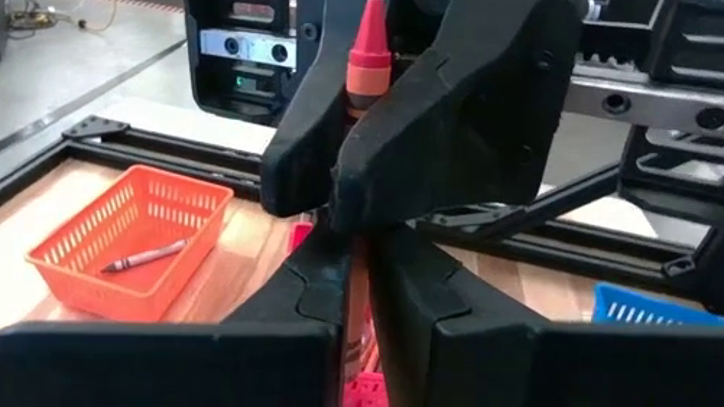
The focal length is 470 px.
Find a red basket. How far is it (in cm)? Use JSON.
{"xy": [161, 207], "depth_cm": 48.7}
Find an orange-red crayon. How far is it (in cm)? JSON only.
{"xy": [369, 55], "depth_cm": 9.2}
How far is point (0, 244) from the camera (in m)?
0.441
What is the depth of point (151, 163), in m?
0.559
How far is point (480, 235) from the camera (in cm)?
49.6
